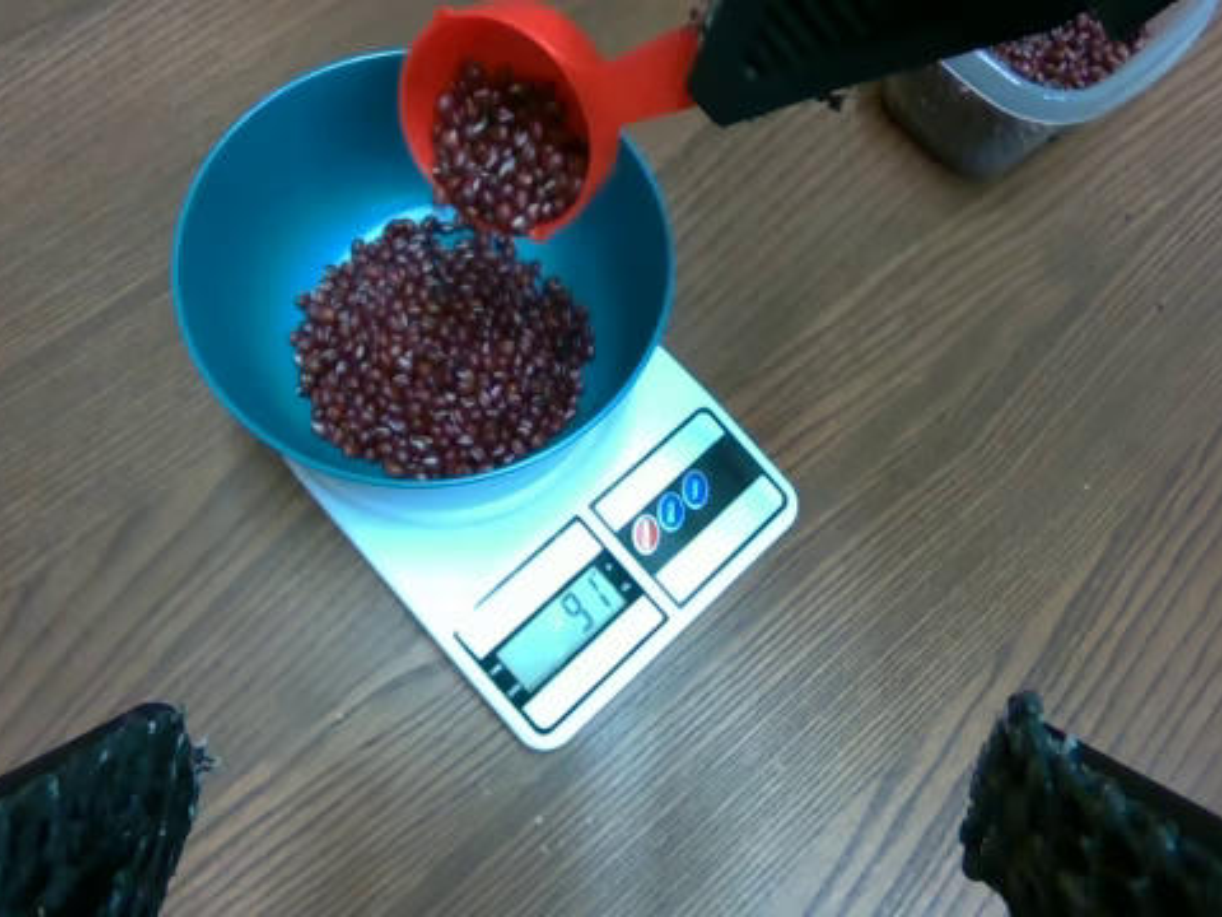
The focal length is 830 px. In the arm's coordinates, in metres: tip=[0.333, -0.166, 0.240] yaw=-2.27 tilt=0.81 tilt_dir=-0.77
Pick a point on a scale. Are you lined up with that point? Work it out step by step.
Scale: at (647, 551)
Going straight down, the gripper lands at: (552, 758)
Gap right in the picture ≈ 0.036 m
Gap up in the picture ≈ 0.080 m
Picture right, in the arm's axes = (cos(yaw), sin(yaw)) = (cos(-2.27), sin(-2.27)) = (-0.644, -0.765)
Picture up, in the arm's axes = (-sin(yaw), cos(yaw)) = (0.765, -0.644)
Move = gap right * picture right + gap up * picture up = 0.036 * (-0.644, -0.765) + 0.080 * (0.765, -0.644) = (0.038, -0.079) m
Target = tip + move = (0.333, -0.166) + (0.038, -0.079) = (0.371, -0.245) m
Length of the move = sqrt(0.038^2 + (-0.079)^2) = 0.088 m
Lined up (within 0.02 m)? 0.088 >= 0.02, so no
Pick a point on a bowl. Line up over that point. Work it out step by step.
Bowl: at (240, 281)
Going straight down, the gripper lands at: (552, 758)
Gap right in the picture ≈ -0.120 m
Gap up in the picture ≈ 0.164 m
Picture right, in the arm's axes = (cos(yaw), sin(yaw)) = (cos(-2.27), sin(-2.27)) = (-0.644, -0.765)
Picture up, in the arm's axes = (-sin(yaw), cos(yaw)) = (0.765, -0.644)
Move = gap right * picture right + gap up * picture up = -0.120 * (-0.644, -0.765) + 0.164 * (0.765, -0.644) = (0.203, -0.014) m
Target = tip + move = (0.333, -0.166) + (0.203, -0.014) = (0.536, -0.180) m
Length of the move = sqrt(0.203^2 + (-0.014)^2) = 0.203 m
Lined up already (within 0.02 m)? 0.203 >= 0.02, so no
